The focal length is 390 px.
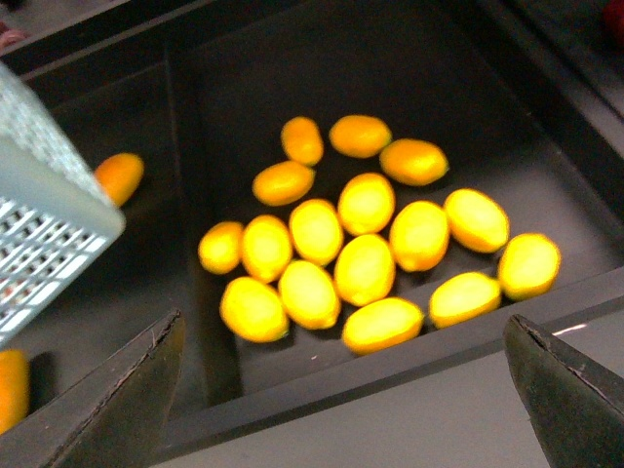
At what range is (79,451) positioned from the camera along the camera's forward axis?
0.06 metres

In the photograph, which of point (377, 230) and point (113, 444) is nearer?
point (113, 444)

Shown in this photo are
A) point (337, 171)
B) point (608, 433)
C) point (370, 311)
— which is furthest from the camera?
point (337, 171)

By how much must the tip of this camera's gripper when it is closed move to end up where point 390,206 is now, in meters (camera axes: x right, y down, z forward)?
(0.082, -0.060, 0.349)

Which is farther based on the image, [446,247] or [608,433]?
[446,247]

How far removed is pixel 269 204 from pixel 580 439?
46.3cm

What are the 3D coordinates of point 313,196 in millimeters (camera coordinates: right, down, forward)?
(2, -56, 521)

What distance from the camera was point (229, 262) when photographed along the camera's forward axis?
18.19 inches

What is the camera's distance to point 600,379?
74 mm

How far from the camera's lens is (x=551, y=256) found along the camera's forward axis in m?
0.36

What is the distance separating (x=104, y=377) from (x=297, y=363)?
363 mm

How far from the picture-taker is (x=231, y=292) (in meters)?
0.43

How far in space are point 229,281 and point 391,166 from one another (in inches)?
9.60

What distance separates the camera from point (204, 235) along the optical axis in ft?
1.59

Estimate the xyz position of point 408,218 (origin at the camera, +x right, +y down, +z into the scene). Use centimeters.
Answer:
(10.2, -2.1, 41.3)

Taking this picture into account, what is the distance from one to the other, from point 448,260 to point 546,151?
19.7cm

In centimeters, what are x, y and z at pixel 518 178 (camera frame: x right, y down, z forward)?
(24.8, -7.2, 46.4)

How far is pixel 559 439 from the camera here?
81 mm

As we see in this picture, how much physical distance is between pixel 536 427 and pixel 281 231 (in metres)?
0.38

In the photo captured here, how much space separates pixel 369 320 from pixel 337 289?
0.06 meters

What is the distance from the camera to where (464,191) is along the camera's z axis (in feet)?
1.37

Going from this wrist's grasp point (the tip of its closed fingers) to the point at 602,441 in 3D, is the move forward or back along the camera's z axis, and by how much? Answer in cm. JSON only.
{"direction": "back", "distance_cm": 3.0}

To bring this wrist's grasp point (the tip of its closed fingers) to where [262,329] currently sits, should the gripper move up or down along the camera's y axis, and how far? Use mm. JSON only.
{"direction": "down", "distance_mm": 71}

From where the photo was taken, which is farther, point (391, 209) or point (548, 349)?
point (391, 209)

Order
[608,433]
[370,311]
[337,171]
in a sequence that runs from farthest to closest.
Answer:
[337,171] > [370,311] > [608,433]

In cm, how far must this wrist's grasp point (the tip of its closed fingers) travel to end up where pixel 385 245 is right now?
33.5

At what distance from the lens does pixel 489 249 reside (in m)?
0.40
